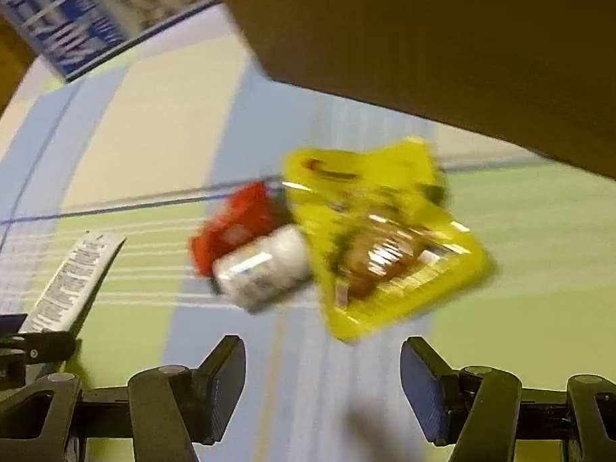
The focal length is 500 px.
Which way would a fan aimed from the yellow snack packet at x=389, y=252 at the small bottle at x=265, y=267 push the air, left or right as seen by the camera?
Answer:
left
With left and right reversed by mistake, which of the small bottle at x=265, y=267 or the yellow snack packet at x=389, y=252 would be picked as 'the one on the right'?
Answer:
the small bottle
